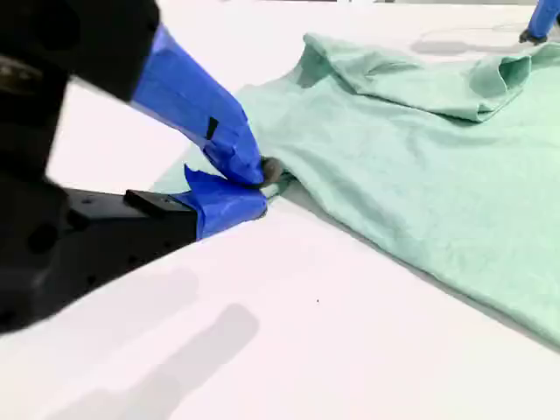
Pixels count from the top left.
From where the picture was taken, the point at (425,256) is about 15 centimeters away.
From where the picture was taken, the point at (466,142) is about 19 centimeters away.
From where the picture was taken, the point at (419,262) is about 15 centimeters away.
